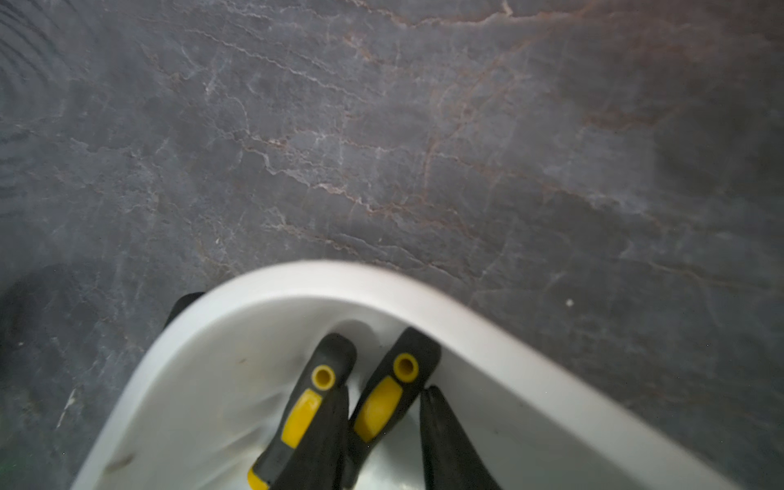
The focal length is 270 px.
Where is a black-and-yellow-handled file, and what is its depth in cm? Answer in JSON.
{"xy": [406, 366], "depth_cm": 9.1}
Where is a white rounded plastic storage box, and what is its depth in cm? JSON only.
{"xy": [194, 419], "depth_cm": 7.2}
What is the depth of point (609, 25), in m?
0.097
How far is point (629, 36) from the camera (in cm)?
9.5
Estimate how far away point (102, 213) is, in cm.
16.4
